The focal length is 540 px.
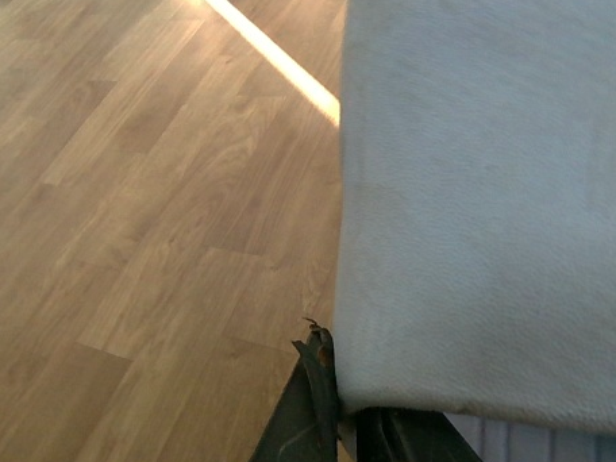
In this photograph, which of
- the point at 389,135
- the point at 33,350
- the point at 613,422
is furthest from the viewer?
the point at 33,350

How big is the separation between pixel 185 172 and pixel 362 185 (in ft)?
2.928

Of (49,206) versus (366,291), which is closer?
(366,291)

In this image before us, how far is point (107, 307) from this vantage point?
79.7 centimetres

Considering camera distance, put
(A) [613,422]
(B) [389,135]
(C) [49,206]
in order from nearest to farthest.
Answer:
(A) [613,422], (B) [389,135], (C) [49,206]

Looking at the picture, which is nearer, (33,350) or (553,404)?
(553,404)

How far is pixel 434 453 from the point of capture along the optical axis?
0.069m

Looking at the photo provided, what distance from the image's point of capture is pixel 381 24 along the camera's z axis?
106 mm

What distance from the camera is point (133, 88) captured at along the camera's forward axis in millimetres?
1201

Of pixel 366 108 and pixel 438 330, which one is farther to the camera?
pixel 366 108

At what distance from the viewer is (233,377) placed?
26.23 inches

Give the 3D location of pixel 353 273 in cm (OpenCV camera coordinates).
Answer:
(0.7, 0.7, 8.5)

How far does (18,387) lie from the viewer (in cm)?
75.2

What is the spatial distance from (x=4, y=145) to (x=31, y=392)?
68.5 cm

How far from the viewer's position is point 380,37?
10.4 centimetres

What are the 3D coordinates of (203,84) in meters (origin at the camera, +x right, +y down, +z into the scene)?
(-0.221, -0.309, 1.128)

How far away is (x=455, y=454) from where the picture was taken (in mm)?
68

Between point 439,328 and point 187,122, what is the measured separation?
1.034 metres

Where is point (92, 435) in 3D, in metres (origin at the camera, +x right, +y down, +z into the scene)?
(-0.275, 0.261, 0.675)

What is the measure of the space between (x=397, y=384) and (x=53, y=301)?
2.857 feet

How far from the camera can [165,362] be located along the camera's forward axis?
27.92 inches

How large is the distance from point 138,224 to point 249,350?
336 mm

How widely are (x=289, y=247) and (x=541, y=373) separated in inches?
27.57
